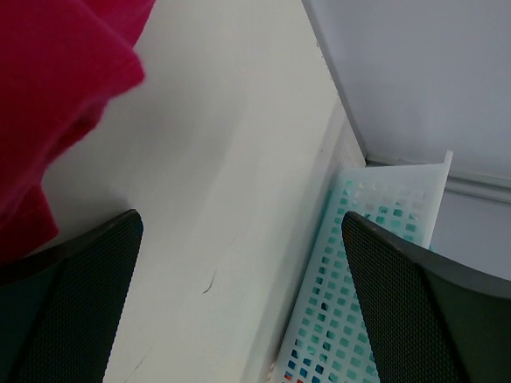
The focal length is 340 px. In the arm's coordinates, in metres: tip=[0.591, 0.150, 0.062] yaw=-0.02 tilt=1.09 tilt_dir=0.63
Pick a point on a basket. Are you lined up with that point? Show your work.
Basket: pixel (326, 347)
Spot straight below the gripper: (173, 195)
Offset right in the image: about 0.137 m
Offset up in the image: about -0.185 m
Image right, in the arm's axes = (cos(yaw), sin(yaw)) = (cos(-0.02), sin(-0.02)) = (1.000, -0.020)
Image up, in the arm's axes = (-sin(yaw), cos(yaw)) = (0.020, 1.000)
Move = offset right * image right + offset up * image up = 0.137 * (1.000, -0.020) + (-0.185) * (0.020, 1.000) = (0.133, -0.188) m
Goal = tip + move = (0.591, 0.150) + (0.133, -0.188) = (0.724, -0.038) m
Length of the move = sqrt(0.133^2 + (-0.188)^2) = 0.230 m
Lined up (within 0.02 m)? 0.230 >= 0.02, so no
